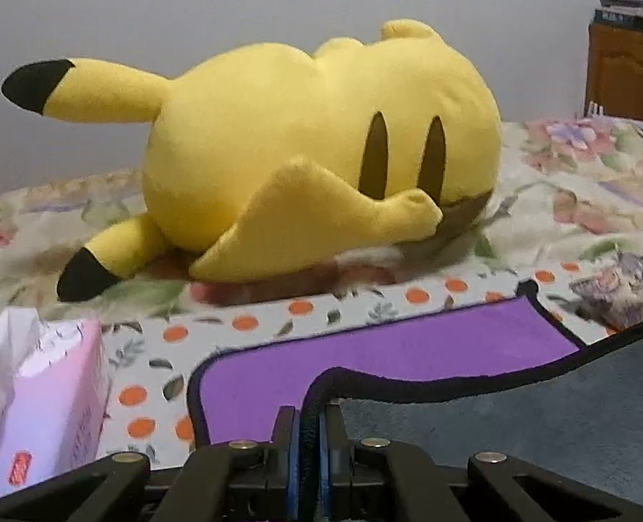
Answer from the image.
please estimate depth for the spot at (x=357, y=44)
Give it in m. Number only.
0.567
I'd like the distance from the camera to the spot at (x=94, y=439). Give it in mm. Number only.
298
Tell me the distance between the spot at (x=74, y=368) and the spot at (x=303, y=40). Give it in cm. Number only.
142.4
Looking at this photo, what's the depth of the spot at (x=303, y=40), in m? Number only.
1.507
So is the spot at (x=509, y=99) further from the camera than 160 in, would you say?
No.
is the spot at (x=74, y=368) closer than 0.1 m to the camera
No.
